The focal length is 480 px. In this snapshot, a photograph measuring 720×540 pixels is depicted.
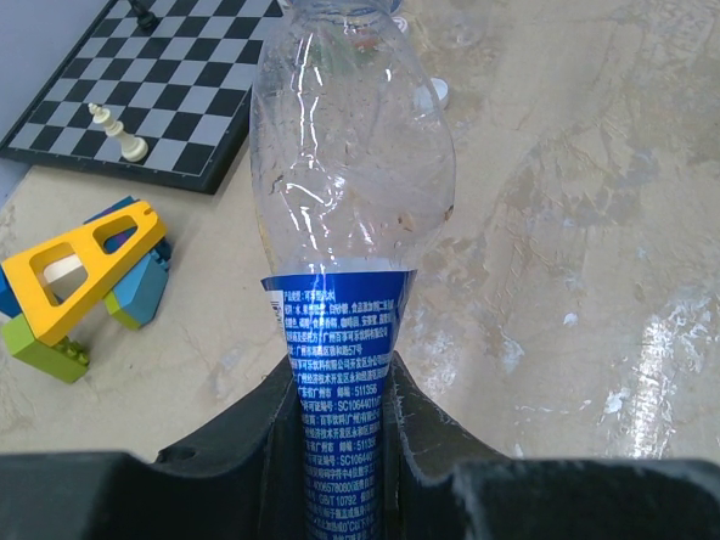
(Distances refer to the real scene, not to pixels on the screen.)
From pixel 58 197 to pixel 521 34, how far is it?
1.649 feet

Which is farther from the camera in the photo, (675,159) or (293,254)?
(675,159)

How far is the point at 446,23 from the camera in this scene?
0.48m

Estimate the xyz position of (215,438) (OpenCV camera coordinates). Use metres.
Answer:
(-0.024, 0.029, 0.080)

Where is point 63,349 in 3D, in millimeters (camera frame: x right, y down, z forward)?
(-236, 64, 380)

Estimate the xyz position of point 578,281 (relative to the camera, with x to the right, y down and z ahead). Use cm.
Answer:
(15.3, 0.8, 32.7)

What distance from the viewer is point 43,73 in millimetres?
591

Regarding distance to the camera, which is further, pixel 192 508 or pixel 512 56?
pixel 512 56

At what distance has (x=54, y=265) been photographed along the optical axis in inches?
16.02

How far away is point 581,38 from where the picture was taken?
1.404ft

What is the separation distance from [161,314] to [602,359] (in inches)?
13.60

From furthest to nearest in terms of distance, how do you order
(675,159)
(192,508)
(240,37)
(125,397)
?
1. (240,37)
2. (125,397)
3. (675,159)
4. (192,508)

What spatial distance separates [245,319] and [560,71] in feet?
1.14

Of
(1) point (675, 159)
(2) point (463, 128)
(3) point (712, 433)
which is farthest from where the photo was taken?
(2) point (463, 128)

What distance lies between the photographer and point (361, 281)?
0.10 meters

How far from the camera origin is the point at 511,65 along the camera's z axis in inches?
17.10

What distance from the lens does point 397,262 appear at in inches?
4.25

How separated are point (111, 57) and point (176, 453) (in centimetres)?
63.8

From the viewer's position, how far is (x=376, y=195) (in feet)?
0.35

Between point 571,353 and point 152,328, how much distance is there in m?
0.33

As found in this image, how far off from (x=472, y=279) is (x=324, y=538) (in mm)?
269

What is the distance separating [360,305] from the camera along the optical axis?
0.10 m

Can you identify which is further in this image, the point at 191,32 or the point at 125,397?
the point at 191,32
